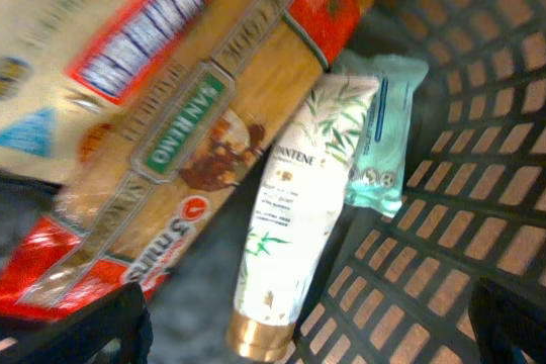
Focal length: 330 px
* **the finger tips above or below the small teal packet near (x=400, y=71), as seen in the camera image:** below
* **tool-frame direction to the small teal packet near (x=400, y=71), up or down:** up
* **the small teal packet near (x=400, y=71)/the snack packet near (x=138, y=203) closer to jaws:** snack packet
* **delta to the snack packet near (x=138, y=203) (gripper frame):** left by 104 mm, down by 27 mm, forward by 102 mm
